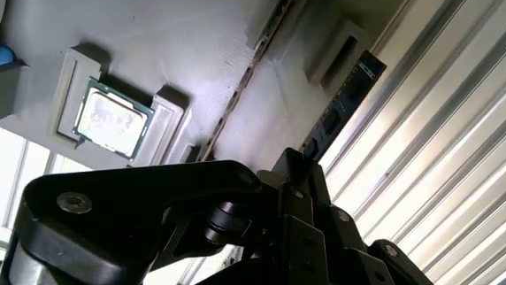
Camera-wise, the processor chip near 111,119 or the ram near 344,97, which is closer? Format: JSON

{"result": "ram"}

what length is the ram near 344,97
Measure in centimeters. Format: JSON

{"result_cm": 4.7}

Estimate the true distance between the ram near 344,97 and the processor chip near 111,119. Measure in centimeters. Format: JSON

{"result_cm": 13.5}

